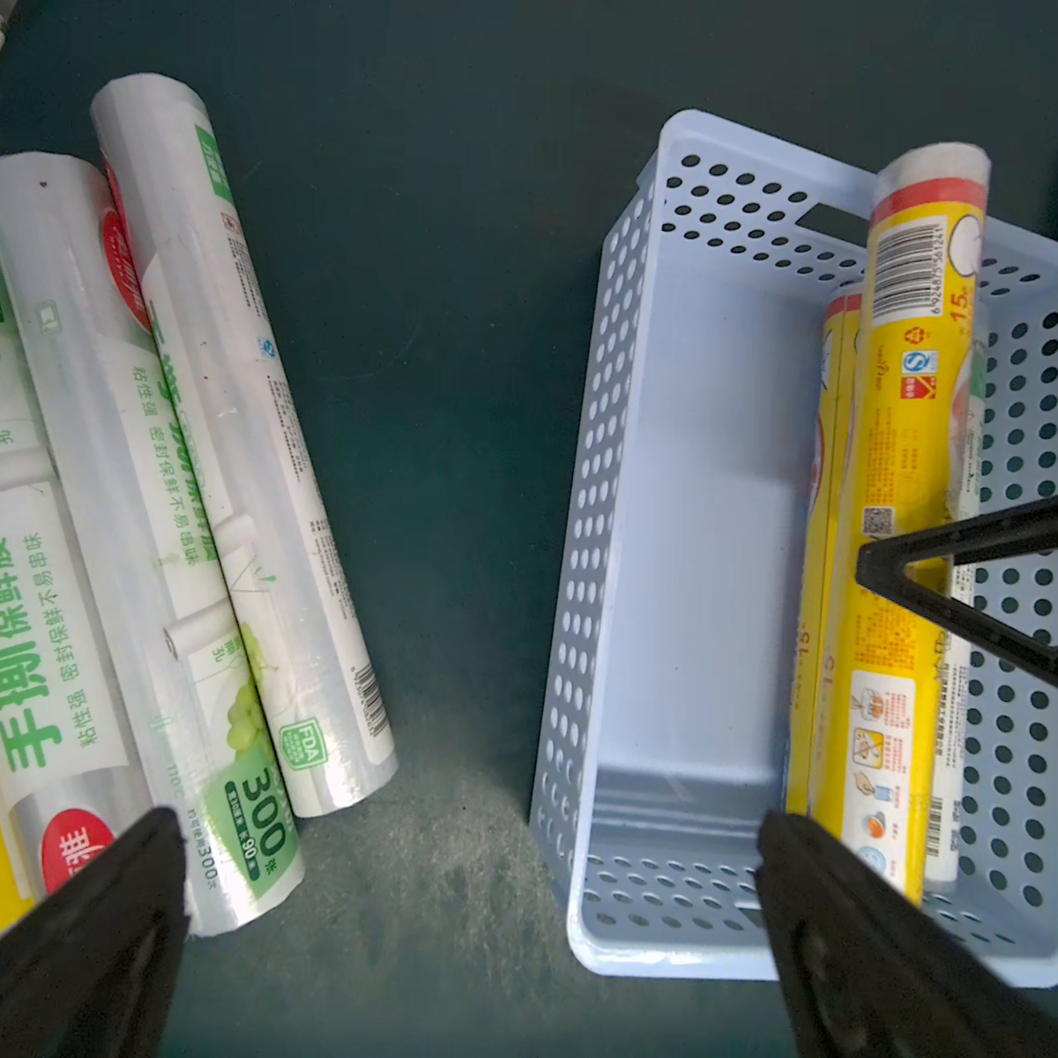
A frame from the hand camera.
If the white roll at column 322, row 696 is dragged toward the yellow roll at column 933, row 185, which side of the white roll at column 322, row 696 trails, right or left? Left
If someone pokes the right side of the yellow roll at column 933, row 185 from the camera's perspective, does it slide farther or closer with respect to the white roll at column 322, row 696? Closer
If a loop walks image rows from top to bottom, which of the white roll at column 322, row 696 or the yellow roll at column 933, row 185 does it hit first? The yellow roll
